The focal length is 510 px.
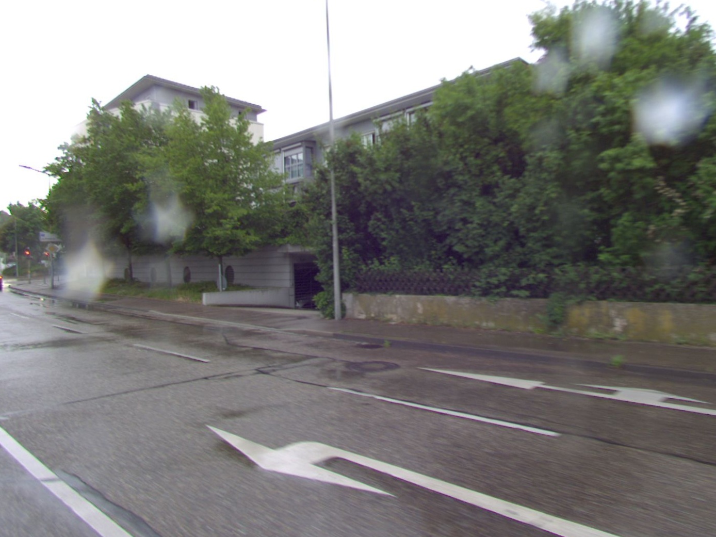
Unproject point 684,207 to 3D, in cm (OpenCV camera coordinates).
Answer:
(563, -102, 864)

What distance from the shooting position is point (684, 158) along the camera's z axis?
8667 millimetres

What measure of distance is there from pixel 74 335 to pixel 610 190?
12.3 metres

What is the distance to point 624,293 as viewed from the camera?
8992 millimetres

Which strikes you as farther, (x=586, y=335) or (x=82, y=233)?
(x=82, y=233)

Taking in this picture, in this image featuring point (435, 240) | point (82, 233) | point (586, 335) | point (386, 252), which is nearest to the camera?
point (586, 335)

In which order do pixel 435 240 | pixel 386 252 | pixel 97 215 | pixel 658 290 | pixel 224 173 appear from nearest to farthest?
pixel 658 290, pixel 435 240, pixel 386 252, pixel 224 173, pixel 97 215

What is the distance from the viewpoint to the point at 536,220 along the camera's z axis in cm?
1035

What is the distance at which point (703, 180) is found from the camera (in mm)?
9330

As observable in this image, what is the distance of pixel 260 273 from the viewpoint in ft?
78.2

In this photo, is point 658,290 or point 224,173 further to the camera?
point 224,173

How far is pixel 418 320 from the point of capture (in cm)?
1202

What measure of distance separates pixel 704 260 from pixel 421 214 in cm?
563

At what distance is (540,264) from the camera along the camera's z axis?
33.1ft

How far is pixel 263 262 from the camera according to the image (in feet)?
77.6

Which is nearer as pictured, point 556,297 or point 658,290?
point 658,290

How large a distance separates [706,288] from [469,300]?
441cm

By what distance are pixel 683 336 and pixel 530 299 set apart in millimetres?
2710

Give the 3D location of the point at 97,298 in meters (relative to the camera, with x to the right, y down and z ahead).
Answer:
(-14.05, 1.59, 28.41)

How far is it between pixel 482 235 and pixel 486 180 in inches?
54.1

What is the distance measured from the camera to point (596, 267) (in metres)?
9.84

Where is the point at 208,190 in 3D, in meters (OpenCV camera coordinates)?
(-5.82, -2.97, 20.27)

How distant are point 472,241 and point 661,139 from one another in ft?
13.2
